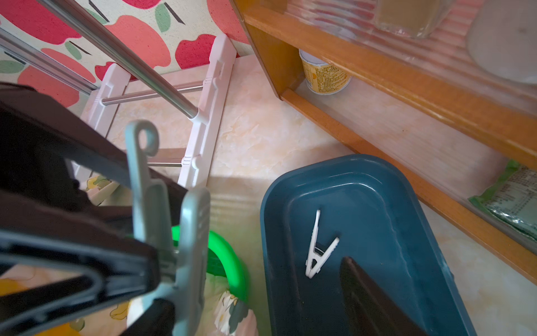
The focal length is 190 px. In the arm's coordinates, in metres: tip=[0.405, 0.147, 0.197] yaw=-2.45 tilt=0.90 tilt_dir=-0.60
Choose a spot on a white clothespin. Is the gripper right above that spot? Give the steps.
White clothespin: pixel (316, 247)
Going straight down, the gripper lands at: (314, 254)
Offset right in the image ≈ 0.003 m
Offset up in the image ≈ 0.008 m
Image right, in the arm's axes = (cos(yaw), sin(yaw)) = (cos(-2.45), sin(-2.45)) = (-0.770, -0.638)
Image up, in the arm's axes = (-sin(yaw), cos(yaw)) = (0.638, -0.770)
Move = offset right × image right + offset up × image up = 0.003 × (-0.770, -0.638) + 0.008 × (0.638, -0.770) = (0.003, -0.008) m
New position = tip + move = (0.405, 0.147) + (0.003, -0.008) = (0.408, 0.139) m
Length of the move = √(0.003² + (-0.008)²) = 0.009 m
Lined up (within 0.02 m)? 0.009 < 0.02, so yes
